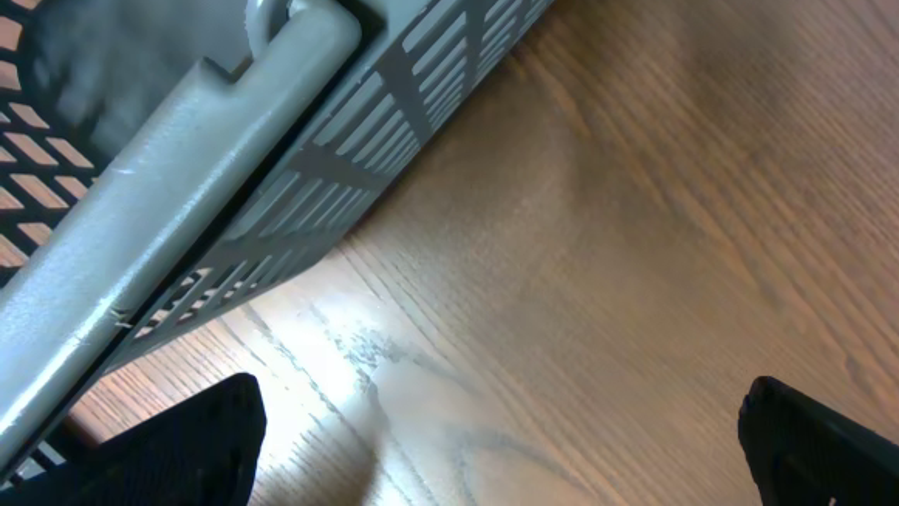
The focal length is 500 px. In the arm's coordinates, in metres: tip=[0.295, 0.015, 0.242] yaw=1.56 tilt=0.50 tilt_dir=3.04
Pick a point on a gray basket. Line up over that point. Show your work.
Gray basket: pixel (129, 283)
Going straight down, the gripper lands at: (477, 293)
Offset right in the picture ≈ -0.056 m
Offset up in the picture ≈ 0.023 m
Picture right, in the arm's axes = (cos(yaw), sin(yaw)) = (cos(1.56), sin(1.56)) = (0.011, 1.000)
Picture up, in the arm's axes = (-sin(yaw), cos(yaw)) = (-1.000, 0.011)
Move = offset right · picture right + offset up · picture up = -0.056 · (0.011, 1.000) + 0.023 · (-1.000, 0.011) = (-0.024, -0.056) m
New position = tip + move = (0.295, 0.015) + (-0.024, -0.056) = (0.271, -0.041) m
Length of the move = √((-0.024)² + (-0.056)²) = 0.061 m
Lined up already (within 0.02 m)? 0.061 ≥ 0.02, so no
